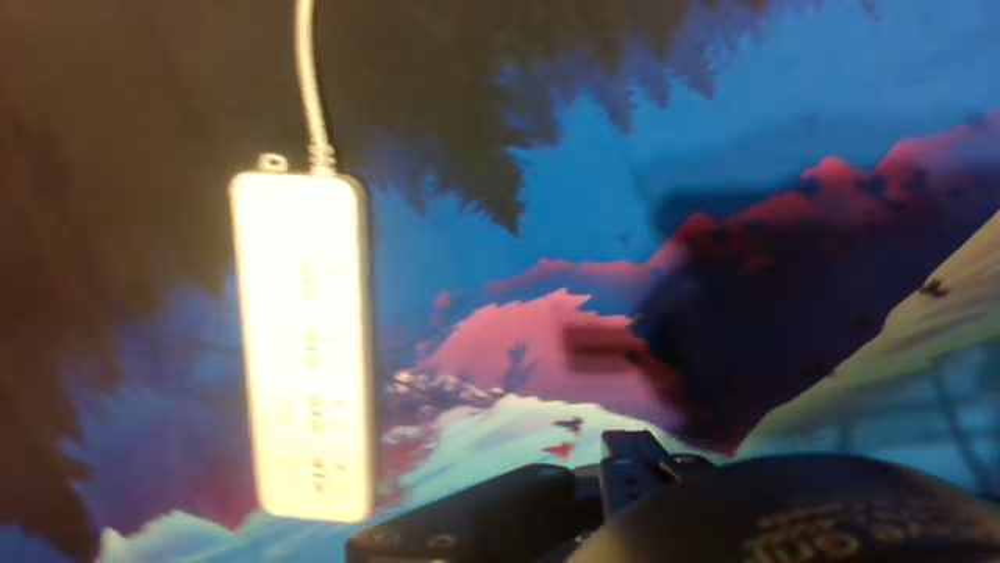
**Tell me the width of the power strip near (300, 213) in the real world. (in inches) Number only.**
3.0

